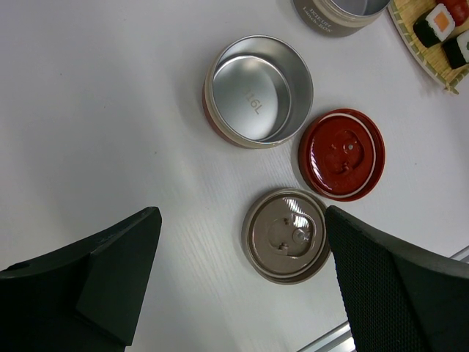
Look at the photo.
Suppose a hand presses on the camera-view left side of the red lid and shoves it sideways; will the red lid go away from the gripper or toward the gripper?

Away from the gripper.

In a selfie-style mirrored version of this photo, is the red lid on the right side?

No.

